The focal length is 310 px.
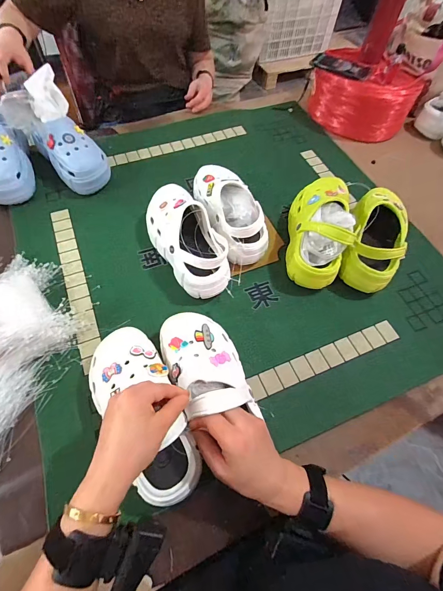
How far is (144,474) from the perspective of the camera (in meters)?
0.41

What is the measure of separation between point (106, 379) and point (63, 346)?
5.73 inches

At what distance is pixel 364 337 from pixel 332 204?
0.26 meters

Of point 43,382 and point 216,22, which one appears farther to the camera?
point 216,22

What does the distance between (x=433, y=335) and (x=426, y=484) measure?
2.602ft

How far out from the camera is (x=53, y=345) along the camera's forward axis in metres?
0.53

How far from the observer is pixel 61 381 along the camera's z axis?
1.712 feet

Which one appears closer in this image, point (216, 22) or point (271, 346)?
point (271, 346)

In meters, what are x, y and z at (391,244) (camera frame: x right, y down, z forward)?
(0.356, -0.108, 0.649)

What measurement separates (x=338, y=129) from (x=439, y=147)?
0.28 meters

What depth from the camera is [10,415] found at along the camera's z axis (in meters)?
0.49

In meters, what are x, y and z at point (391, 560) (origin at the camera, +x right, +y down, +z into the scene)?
(0.180, 0.281, 0.329)

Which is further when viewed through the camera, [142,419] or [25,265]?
[25,265]

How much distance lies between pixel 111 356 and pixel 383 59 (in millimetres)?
1044

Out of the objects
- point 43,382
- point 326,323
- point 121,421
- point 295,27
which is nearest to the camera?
point 121,421

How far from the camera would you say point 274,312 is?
59.7cm

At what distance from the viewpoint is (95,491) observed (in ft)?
0.91

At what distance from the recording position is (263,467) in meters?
0.35

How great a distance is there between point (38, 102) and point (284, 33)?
2.12 meters

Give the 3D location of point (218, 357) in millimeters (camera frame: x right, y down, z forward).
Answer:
(-5, 93, 467)

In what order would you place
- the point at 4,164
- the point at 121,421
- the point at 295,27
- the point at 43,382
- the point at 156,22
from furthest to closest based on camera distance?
the point at 295,27 → the point at 156,22 → the point at 4,164 → the point at 43,382 → the point at 121,421

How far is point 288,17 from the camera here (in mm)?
2001

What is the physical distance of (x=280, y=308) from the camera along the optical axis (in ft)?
1.97
